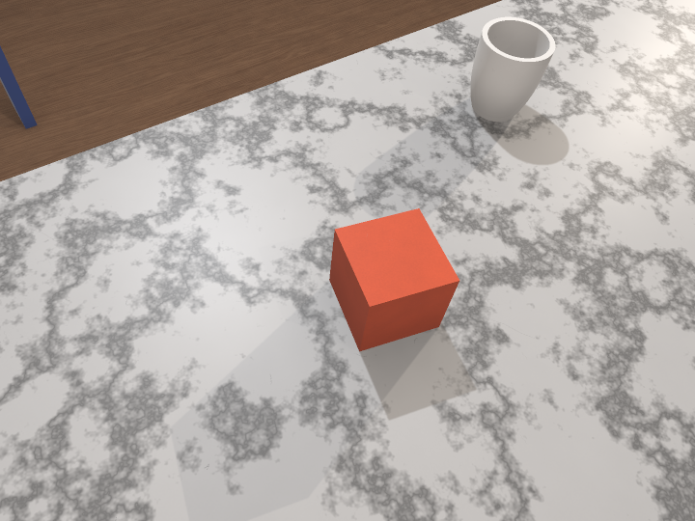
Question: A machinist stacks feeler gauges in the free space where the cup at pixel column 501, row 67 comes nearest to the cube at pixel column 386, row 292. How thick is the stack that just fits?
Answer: 13.8 cm.

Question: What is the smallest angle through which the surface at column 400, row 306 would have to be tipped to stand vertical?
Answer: 0 degrees.

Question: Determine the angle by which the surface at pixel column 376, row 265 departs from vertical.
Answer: 90 degrees.

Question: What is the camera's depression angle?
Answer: 55 degrees.

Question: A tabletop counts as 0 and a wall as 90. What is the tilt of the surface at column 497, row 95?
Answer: 83 degrees.

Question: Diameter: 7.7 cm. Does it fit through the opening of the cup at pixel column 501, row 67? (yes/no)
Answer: No.

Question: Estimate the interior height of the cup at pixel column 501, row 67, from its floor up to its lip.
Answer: 5.3 cm.

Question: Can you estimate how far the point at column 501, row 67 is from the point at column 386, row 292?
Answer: 19.5 cm.

